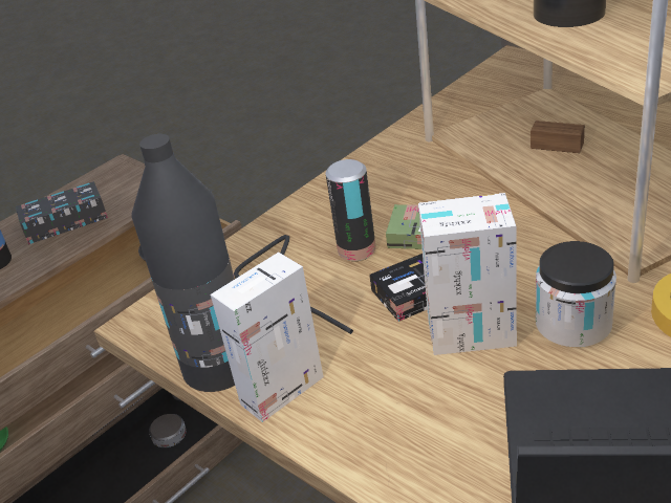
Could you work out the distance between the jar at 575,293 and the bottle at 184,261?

16.7 in

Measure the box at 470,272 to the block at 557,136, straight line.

17.7 in

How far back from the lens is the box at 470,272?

37.6 in

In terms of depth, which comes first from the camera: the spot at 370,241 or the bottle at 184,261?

The bottle at 184,261

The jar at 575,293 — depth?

37.8 in

